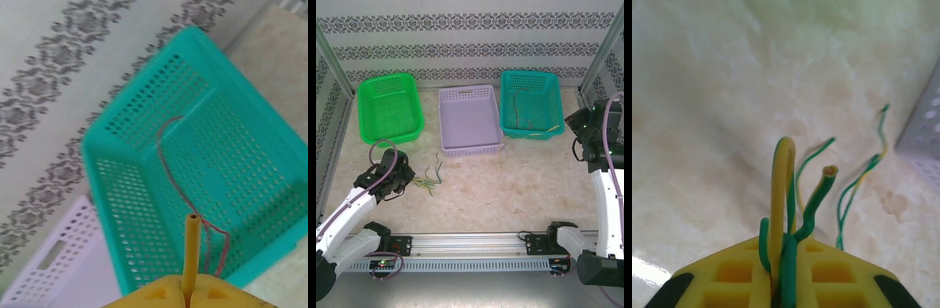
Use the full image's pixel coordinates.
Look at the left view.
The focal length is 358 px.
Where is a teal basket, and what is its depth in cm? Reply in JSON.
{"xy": [107, 184], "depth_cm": 52.6}
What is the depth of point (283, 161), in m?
0.454
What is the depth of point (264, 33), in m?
0.564
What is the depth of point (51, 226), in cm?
70.2
